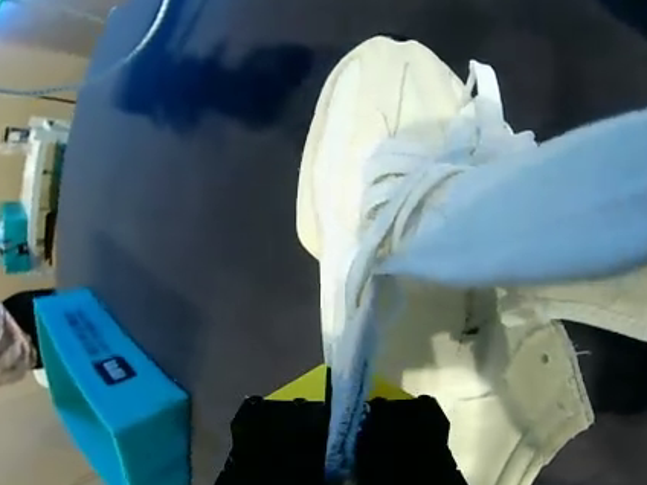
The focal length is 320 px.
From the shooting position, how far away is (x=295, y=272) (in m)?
0.30

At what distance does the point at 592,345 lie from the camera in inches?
7.17

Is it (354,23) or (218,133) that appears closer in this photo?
(354,23)

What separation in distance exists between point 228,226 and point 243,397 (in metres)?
0.20

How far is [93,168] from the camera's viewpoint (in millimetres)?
517

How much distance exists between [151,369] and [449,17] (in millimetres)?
580

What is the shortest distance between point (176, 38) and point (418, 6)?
0.36 meters

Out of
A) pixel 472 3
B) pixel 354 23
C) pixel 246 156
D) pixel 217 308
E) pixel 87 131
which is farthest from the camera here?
pixel 87 131

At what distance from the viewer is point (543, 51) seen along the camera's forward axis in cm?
18.5

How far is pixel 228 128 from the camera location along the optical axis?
0.34 metres

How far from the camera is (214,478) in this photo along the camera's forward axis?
0.41 metres

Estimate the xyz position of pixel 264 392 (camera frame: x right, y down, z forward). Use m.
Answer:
(-0.068, 0.169, 0.334)

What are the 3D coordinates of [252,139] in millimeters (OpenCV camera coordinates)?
(-75, -107, 319)

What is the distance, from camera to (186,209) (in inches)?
14.66

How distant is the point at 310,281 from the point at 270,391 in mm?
141

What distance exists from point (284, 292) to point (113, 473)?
566 millimetres

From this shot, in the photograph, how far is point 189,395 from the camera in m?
0.40

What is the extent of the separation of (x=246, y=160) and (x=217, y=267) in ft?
0.40

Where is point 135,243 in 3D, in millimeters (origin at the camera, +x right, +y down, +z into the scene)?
(-291, 1, 437)

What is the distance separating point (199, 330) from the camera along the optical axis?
0.38 meters

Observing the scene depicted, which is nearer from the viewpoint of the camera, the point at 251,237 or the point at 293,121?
the point at 293,121

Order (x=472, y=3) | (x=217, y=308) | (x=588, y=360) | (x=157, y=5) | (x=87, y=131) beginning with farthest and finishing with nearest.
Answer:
(x=87, y=131) → (x=157, y=5) → (x=217, y=308) → (x=472, y=3) → (x=588, y=360)
